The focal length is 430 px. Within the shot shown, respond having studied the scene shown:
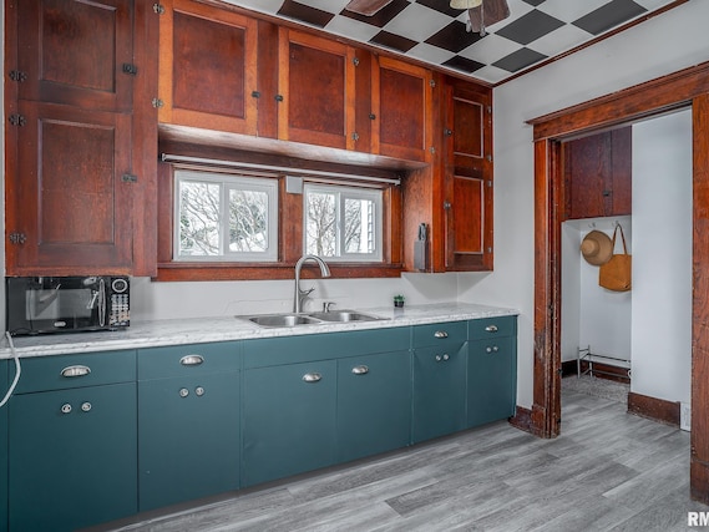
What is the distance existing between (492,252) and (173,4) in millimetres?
2712

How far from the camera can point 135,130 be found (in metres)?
2.09

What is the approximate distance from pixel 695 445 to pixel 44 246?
3.37 metres

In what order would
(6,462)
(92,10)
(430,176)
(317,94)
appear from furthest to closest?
1. (430,176)
2. (317,94)
3. (92,10)
4. (6,462)

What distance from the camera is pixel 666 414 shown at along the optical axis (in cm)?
334

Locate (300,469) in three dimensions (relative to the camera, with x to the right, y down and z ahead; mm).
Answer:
(-294, 1114, 2330)

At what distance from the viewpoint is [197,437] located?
205 cm

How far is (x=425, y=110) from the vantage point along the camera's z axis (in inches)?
120

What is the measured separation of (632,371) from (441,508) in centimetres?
239

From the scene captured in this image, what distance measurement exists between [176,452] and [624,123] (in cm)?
317

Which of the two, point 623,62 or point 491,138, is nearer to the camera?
point 623,62

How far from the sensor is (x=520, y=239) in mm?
3244

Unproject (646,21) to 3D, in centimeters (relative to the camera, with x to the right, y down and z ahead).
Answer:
(169, -141, 249)

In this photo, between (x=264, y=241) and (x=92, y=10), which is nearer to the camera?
(x=92, y=10)

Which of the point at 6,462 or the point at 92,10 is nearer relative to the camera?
the point at 6,462

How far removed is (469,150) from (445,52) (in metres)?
0.73

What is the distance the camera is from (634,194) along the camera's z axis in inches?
140

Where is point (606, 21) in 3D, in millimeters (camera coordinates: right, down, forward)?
(1490, -1446, 2542)

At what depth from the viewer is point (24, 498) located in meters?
1.72

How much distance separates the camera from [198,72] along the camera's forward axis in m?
2.25

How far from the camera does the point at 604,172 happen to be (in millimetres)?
4296

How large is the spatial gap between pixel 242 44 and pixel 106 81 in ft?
2.44

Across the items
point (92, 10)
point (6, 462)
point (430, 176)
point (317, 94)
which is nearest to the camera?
point (6, 462)
